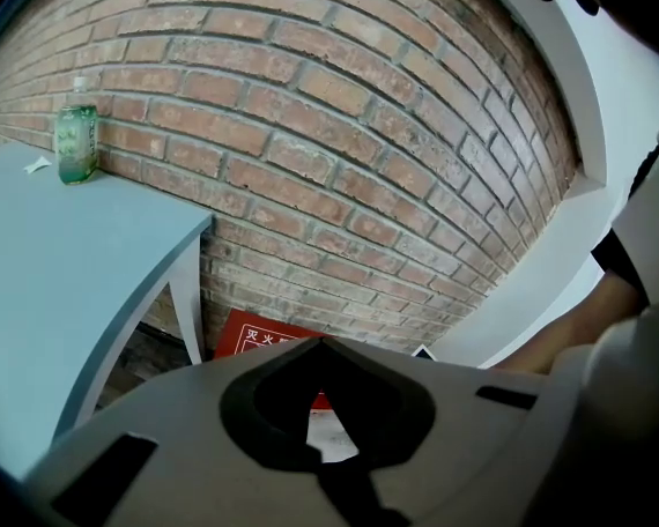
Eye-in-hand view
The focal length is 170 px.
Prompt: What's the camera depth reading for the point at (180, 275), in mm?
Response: About 286 mm.

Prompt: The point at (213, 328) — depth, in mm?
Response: Its depth is about 534 mm.

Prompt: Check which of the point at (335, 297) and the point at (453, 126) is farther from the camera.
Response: The point at (335, 297) is farther.

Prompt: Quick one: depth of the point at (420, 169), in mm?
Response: 278 mm, roughly.

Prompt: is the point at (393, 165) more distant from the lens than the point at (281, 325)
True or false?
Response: false

